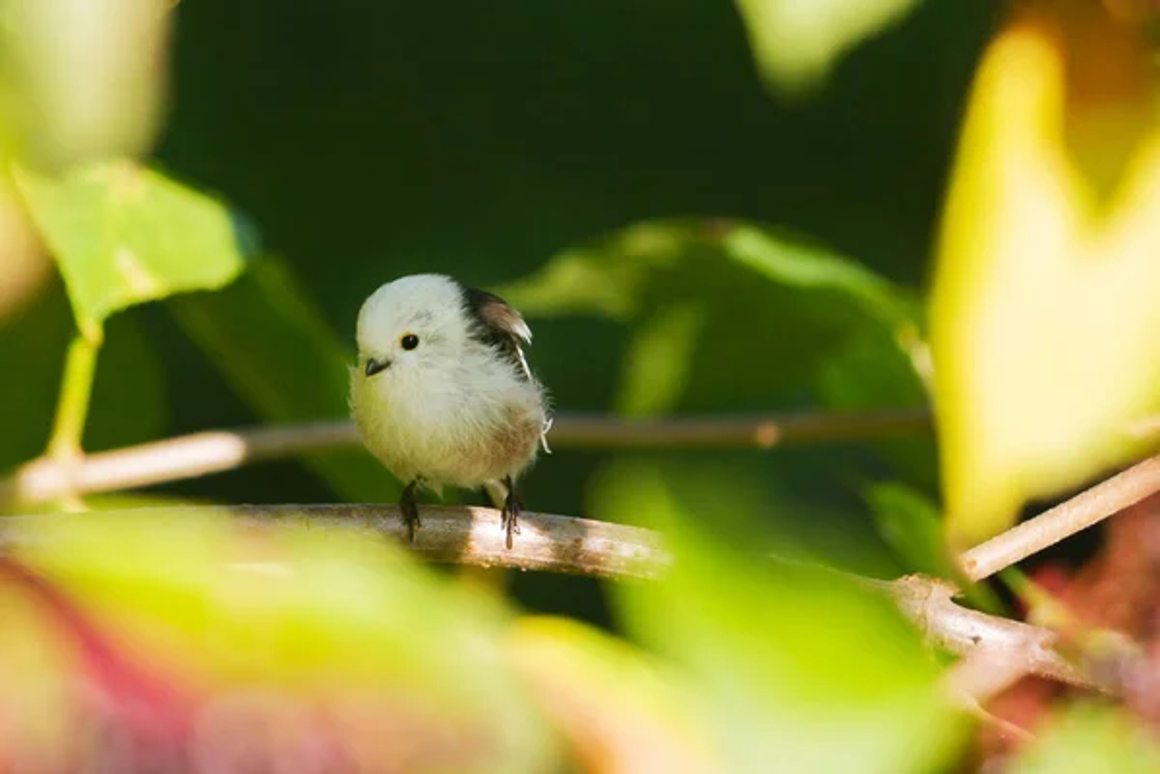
(1) What's the depth of the green leaf at (725, 312) in this frame in centimetres?
Solution: 51.7
(2) How much is the distance from the green leaf at (725, 312) to the sunlit leaf at (130, 237) in centimetres?
Solution: 15.3
(3) How far back from the point at (1149, 358) is the small white bird at (447, 391) along the optical axis in centimetres?
Solution: 29.2
(4) How far is the point at (600, 337) from where the picture was taken in centimetres?
Solution: 72.3
(5) From the camera's point of view, is the sunlit leaf at (130, 237) more than 30 cm away? Yes or no?
Solution: yes
(6) Can you estimate how far the point at (0, 596) is from the small white bird at (447, 391) in centimetres?
Solution: 31.5
(7) Is the point at (0, 596) less than 10 cm out from the lens? Yes or no?
Solution: no
